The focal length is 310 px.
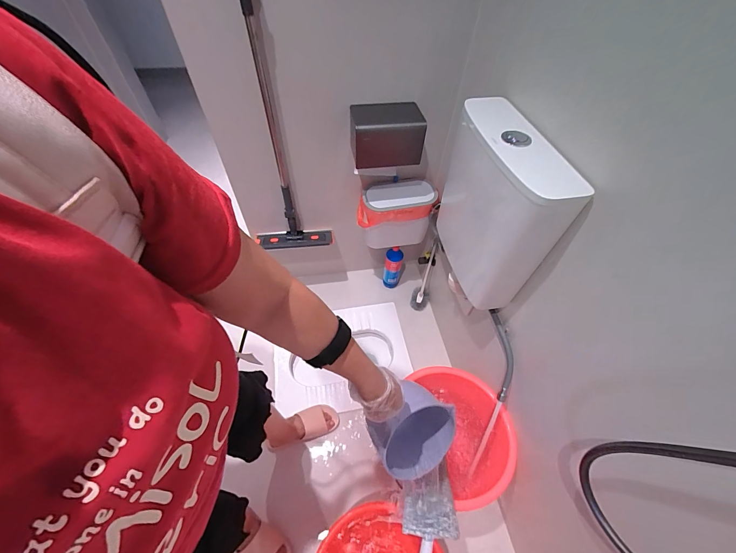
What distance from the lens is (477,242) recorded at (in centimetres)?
117.9

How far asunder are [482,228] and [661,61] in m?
0.648

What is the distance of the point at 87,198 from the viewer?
150mm

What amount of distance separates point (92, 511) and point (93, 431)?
32 millimetres

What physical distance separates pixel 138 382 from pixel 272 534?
106.5 centimetres

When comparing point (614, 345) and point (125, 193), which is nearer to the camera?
point (125, 193)

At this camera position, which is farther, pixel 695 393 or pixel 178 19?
pixel 178 19

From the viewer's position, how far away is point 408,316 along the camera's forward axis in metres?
1.440

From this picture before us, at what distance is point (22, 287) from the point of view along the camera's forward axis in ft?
0.377

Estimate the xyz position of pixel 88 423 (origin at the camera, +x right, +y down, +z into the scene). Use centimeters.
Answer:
(-12.3, 6.4, 13.6)

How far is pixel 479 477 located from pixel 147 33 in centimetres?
143.1

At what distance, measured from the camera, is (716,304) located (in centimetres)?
53.2

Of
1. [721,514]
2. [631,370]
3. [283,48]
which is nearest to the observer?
[721,514]

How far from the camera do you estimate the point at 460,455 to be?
93.9 cm

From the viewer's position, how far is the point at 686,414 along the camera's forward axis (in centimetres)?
55.5

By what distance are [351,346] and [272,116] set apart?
0.800m

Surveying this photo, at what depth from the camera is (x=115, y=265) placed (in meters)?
0.143

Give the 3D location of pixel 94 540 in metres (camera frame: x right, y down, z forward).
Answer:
(-0.119, 0.114, 0.135)

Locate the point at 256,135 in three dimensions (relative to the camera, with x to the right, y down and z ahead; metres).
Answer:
(-0.346, -0.434, 0.958)

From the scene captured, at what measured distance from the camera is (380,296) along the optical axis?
1.489 m

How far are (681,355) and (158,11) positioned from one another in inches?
51.04

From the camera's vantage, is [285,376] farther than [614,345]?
Yes

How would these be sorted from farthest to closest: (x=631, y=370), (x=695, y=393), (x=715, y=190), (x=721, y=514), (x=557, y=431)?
(x=557, y=431)
(x=631, y=370)
(x=695, y=393)
(x=715, y=190)
(x=721, y=514)
